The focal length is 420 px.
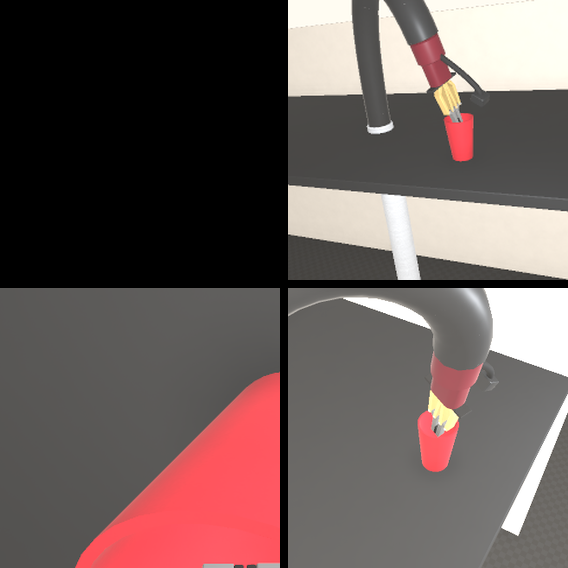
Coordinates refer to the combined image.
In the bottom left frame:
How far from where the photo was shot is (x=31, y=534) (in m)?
0.28

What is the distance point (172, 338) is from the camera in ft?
0.60

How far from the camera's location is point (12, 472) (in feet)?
0.87

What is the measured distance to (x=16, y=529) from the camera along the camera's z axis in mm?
289

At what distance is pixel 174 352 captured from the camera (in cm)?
18.5

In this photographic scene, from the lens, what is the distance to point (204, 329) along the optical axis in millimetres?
174

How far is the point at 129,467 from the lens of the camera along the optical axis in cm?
22.6

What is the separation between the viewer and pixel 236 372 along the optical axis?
0.577 ft

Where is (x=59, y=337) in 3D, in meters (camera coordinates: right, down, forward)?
(-0.037, -0.042, 0.207)

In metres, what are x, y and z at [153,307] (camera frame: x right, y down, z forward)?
(0.006, -0.051, 0.180)

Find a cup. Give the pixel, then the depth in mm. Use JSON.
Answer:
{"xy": [267, 490], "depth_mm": 79}
